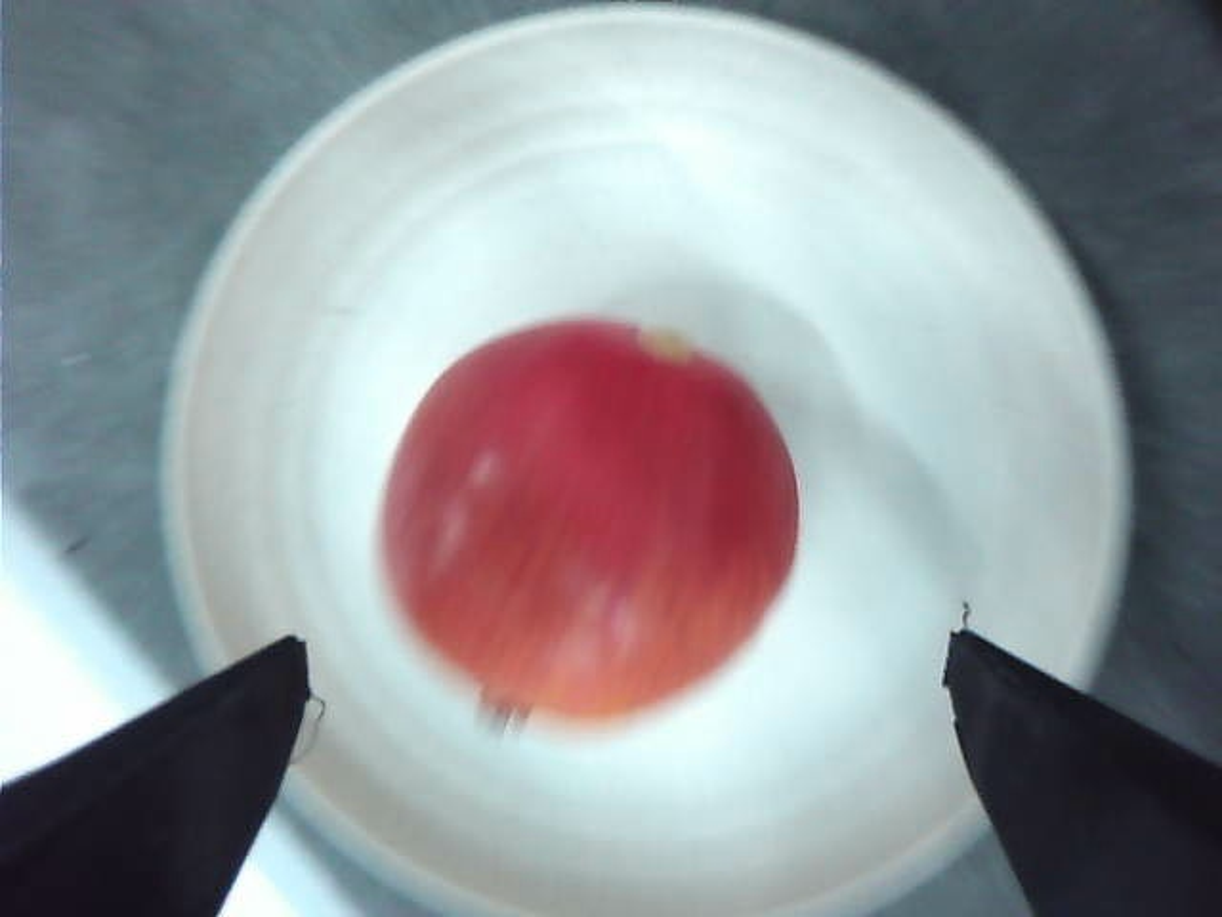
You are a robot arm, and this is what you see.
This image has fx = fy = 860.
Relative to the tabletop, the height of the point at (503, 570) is 7.2cm.
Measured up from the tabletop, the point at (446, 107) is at 1.8cm.
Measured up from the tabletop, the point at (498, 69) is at 1.9cm.
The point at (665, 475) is 6.6cm above the tabletop.
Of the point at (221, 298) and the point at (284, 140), the point at (221, 298) is higher.
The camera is 19.6cm above the tabletop.
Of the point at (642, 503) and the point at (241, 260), the point at (241, 260) is lower.
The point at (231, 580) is 1.6cm above the tabletop.
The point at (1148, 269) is 0.0cm above the tabletop.
